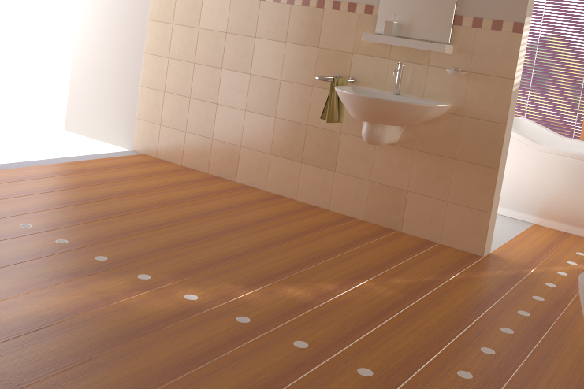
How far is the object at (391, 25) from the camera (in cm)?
436.6
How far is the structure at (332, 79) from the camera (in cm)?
448.4
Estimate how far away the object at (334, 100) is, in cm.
446.4
